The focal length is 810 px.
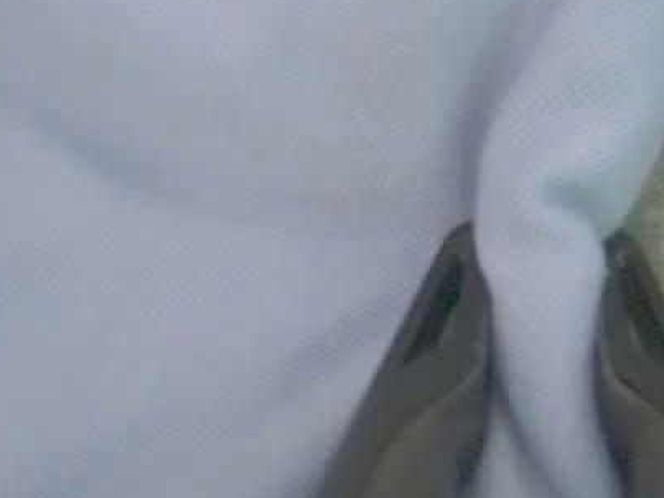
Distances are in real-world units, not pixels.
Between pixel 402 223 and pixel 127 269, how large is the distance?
0.044 m

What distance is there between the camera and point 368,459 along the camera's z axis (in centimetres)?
7.1

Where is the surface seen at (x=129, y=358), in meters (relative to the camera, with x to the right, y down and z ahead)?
(-0.028, 0.015, 0.127)

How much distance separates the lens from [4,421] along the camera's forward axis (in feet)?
0.449

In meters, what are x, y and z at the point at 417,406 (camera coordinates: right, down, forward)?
(0.008, 0.014, 0.075)

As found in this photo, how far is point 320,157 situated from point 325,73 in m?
0.011

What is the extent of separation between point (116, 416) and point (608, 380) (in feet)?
0.255

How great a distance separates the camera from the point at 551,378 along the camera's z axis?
81mm

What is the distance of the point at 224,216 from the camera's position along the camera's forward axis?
0.395 ft

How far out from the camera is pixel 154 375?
12.5cm

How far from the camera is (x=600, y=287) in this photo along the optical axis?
83 mm

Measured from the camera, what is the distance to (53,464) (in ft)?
0.434

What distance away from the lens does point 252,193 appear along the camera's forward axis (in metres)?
0.118

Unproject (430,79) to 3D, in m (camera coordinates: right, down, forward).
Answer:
(0.012, -0.021, 0.101)

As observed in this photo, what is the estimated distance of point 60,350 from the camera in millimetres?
133
